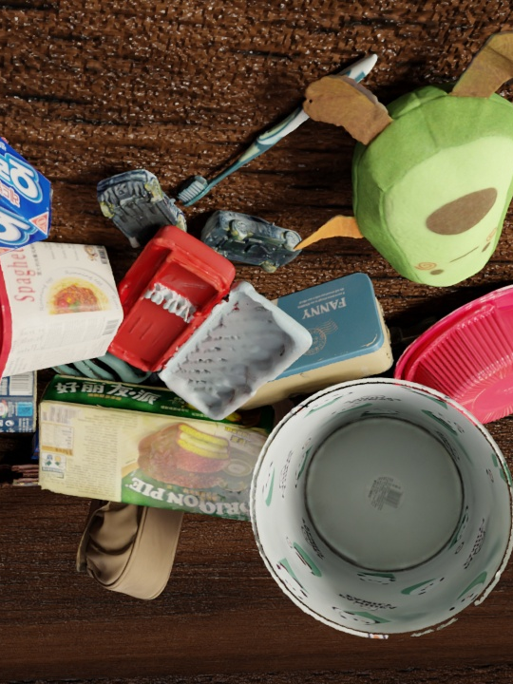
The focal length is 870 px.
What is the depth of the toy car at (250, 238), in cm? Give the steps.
Edges: (204, 224), (298, 256)
True span ≈ 8.3 cm
Apparent span = √((298 - 204)² + (256 - 224)²) = 99 px
Depth = focal length · true span / apparent span = 870 · 8.3 / 99 = 72.9 cm
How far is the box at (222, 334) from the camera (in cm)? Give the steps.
Edges: (125, 274), (275, 378)
True span ≈ 16.0 cm
Apparent span = √((275 - 125)² + (378 - 274)²) = 183 px
Depth = focal length · true span / apparent span = 870 · 16.0 / 183 = 76.1 cm
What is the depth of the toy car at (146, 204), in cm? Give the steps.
Edges: (103, 215), (165, 192)
True span ≈ 5.2 cm
Apparent span = √((165 - 103)² + (215 - 192)²) = 66 px
Depth = focal length · true span / apparent span = 870 · 5.2 / 66 = 68.5 cm
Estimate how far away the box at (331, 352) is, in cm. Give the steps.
Edges: (242, 406), (391, 364)
True span ≈ 14.9 cm
Apparent span = √((391 - 242)² + (406 - 364)²) = 155 px
Depth = focal length · true span / apparent span = 870 · 14.9 / 155 = 83.6 cm
